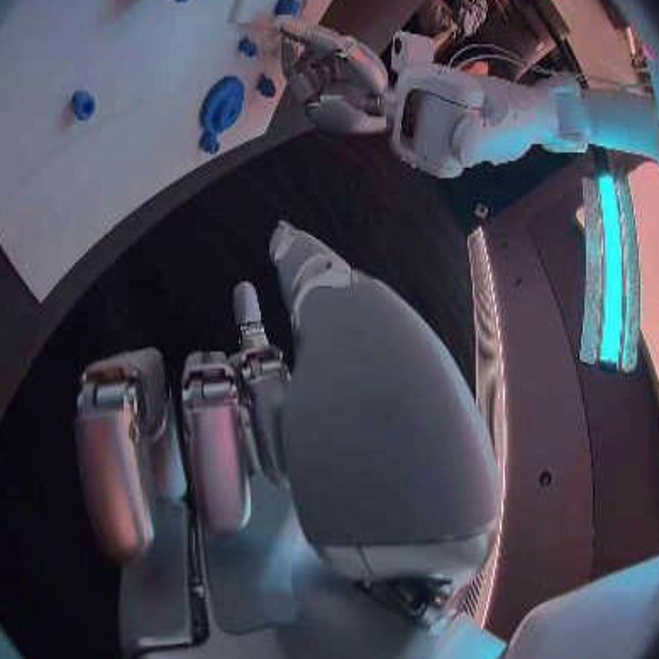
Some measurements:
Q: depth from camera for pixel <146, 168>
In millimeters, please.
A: It's roughly 161 mm from the lens.
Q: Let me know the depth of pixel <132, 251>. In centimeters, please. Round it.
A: Depth: 22 cm.
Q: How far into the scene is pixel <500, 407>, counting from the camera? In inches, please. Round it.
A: I'd say 49 in.
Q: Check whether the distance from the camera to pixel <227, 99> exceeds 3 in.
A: Yes
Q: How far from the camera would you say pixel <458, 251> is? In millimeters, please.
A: I'd estimate 1994 mm.
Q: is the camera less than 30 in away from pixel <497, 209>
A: No
